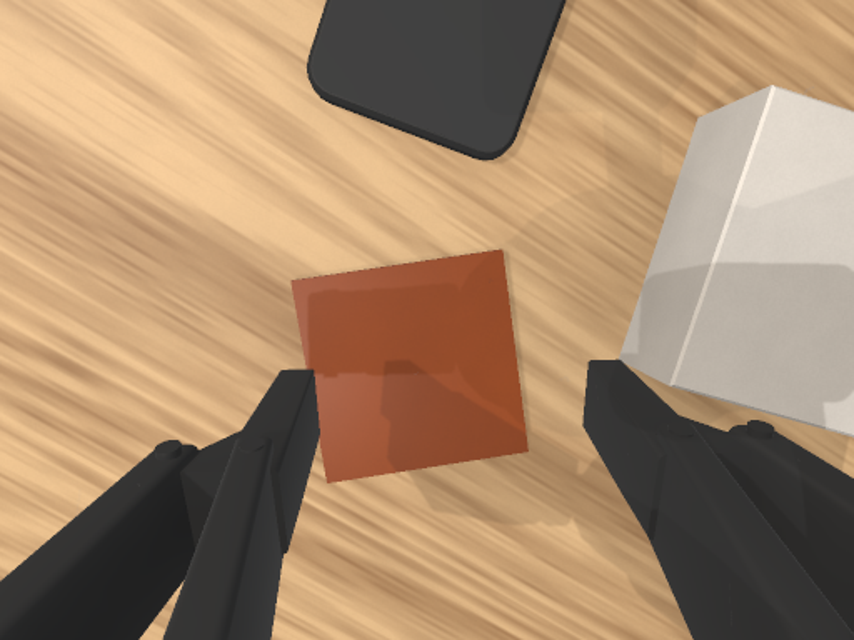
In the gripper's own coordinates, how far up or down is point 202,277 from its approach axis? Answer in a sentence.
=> The gripper-frame vertical offset from the gripper line to point 202,277 comes out to 0.7 in up.
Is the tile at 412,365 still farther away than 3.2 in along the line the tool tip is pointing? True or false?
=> False
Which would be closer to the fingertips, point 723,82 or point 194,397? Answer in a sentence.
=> Of point 723,82 and point 194,397, the fingers are closer to point 194,397.
